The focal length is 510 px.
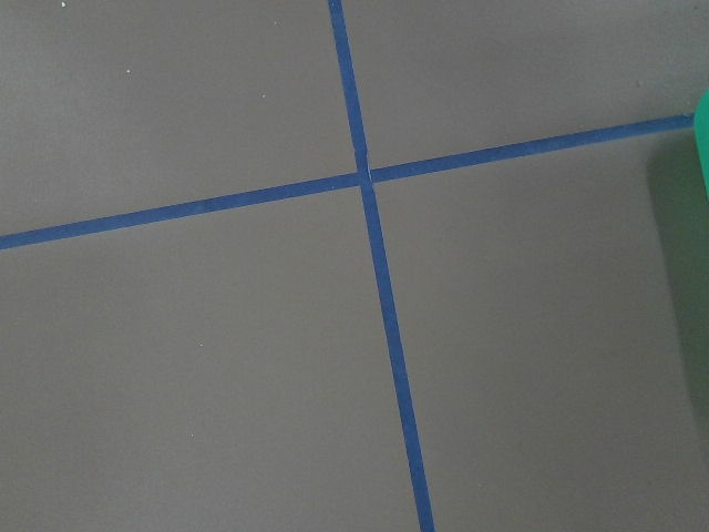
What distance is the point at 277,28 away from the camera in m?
0.385

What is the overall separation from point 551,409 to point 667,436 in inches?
3.24

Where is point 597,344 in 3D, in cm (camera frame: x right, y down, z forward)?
(17.2, 5.4, 36.3)

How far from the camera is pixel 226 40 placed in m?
0.386

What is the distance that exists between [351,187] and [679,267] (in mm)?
240

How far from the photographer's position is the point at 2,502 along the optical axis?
37.3cm

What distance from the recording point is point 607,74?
373 mm

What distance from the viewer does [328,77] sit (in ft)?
1.251

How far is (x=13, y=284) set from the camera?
1.253 ft

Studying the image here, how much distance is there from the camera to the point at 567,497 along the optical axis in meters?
0.358

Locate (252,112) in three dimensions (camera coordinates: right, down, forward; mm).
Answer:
(-76, -116, 382)

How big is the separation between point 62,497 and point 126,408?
80mm

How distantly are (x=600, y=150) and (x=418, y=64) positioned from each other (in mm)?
146

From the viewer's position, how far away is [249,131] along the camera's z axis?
0.381 metres

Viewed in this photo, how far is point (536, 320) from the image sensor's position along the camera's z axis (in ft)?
1.200

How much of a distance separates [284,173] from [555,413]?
259mm

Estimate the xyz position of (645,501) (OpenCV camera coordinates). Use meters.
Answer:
(0.202, 0.162, 0.356)

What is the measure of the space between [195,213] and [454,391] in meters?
0.228
